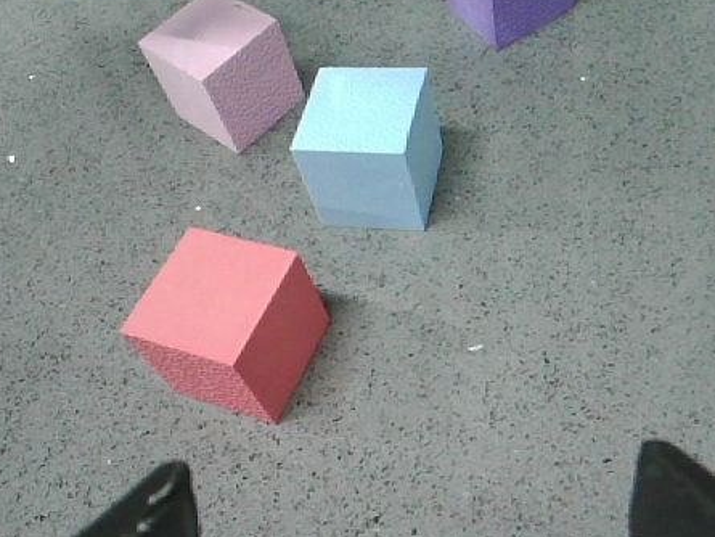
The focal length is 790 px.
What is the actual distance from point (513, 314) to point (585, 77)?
0.170 meters

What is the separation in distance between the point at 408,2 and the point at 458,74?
85mm

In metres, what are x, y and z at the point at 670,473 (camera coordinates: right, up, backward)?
(0.041, -0.026, -0.100)

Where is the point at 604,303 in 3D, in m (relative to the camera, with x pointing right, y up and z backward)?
(0.121, -0.017, -0.380)

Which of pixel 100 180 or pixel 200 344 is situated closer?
pixel 200 344

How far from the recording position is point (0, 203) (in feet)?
1.697

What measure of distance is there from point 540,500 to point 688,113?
240mm

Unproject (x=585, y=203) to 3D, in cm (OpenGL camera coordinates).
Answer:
(12.2, 3.5, -41.7)

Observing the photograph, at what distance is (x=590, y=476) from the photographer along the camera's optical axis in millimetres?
333

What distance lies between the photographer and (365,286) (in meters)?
0.417

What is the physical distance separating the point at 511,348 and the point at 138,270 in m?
0.218

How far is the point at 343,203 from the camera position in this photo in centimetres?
42.6

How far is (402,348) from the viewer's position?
0.391 m

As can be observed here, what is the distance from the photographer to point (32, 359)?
439mm

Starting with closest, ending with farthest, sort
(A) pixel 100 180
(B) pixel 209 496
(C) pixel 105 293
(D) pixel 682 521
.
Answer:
(D) pixel 682 521
(B) pixel 209 496
(C) pixel 105 293
(A) pixel 100 180

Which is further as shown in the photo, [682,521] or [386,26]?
[386,26]

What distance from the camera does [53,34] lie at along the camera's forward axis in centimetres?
61.4

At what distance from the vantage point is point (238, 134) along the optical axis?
0.487 m

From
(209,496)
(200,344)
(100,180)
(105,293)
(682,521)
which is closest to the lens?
(682,521)

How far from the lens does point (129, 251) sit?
46.9cm

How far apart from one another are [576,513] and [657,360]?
8.3cm

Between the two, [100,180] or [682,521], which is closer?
[682,521]

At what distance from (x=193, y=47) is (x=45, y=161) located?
13.8 cm
